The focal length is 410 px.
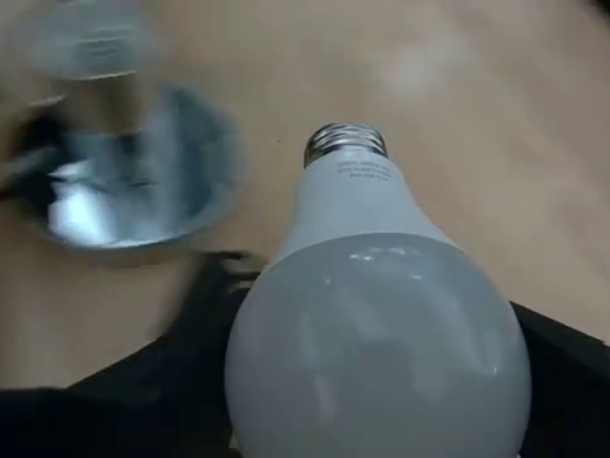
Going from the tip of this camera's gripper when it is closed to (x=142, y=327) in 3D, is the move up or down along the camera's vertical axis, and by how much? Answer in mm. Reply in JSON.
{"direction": "down", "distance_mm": 21}

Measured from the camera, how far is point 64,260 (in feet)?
0.59

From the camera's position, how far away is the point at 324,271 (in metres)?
0.07

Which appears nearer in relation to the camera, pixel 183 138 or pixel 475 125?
pixel 183 138

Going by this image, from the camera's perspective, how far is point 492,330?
0.07 meters

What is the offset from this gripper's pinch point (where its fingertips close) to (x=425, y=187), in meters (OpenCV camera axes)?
(0.051, -0.042, 0.118)

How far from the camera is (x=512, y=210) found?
9.06 inches

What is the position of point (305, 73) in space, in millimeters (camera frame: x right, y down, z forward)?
(1, -95, 253)

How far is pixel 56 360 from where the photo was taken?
16.1 centimetres

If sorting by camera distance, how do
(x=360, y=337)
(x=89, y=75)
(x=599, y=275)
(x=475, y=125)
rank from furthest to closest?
(x=475, y=125), (x=599, y=275), (x=89, y=75), (x=360, y=337)

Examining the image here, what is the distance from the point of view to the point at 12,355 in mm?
159

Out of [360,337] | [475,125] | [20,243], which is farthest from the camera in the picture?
[475,125]

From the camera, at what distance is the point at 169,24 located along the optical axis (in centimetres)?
25.3

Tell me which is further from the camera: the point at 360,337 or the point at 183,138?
the point at 183,138

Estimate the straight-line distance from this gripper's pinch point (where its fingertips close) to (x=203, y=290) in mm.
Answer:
80

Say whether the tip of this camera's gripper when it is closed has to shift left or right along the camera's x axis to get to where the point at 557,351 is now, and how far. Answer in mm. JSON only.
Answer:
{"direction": "right", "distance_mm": 28}

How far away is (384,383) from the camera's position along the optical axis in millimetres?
61

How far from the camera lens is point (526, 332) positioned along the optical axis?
0.08m

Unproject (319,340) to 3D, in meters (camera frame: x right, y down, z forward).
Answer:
(0.002, 0.017, 0.064)

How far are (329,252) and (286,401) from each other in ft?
0.08

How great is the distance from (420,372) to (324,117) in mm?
197

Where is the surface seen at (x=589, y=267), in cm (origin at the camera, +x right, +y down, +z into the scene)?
(15.9, 2.2, 22.1)

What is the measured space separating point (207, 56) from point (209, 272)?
5.60 inches

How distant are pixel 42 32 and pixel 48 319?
0.346ft
